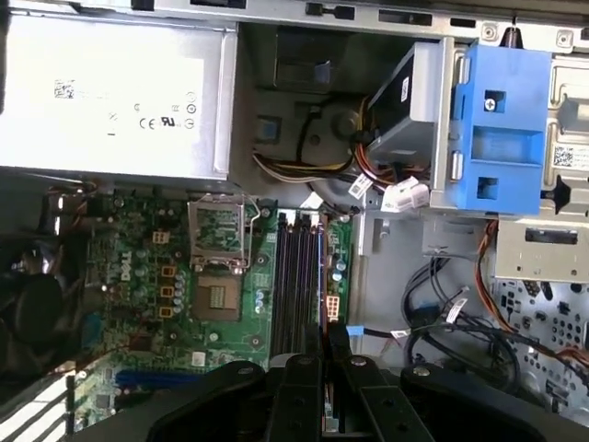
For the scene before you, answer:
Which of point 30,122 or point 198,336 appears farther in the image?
point 198,336

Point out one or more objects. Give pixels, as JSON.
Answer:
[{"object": "ram", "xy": [321, 269]}]

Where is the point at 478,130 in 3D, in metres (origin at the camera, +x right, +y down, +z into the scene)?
(0.093, -0.048, 0.183)

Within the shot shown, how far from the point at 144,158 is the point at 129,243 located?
16.7 centimetres

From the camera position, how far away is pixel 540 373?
0.289 metres

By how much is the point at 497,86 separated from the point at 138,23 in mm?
183

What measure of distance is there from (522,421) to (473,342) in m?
0.302

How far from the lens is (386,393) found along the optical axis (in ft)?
0.305

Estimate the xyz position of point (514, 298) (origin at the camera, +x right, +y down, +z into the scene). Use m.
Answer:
(0.197, 0.066, 0.324)

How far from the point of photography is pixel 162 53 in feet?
0.604

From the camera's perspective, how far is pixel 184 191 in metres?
0.335

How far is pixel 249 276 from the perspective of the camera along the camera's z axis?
332mm

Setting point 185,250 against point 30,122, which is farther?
point 185,250

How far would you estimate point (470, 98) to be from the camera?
0.595 ft

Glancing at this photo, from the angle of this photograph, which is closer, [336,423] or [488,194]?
[336,423]

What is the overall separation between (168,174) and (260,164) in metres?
0.137

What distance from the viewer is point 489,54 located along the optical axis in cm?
17.9

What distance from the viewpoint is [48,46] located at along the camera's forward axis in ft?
0.599
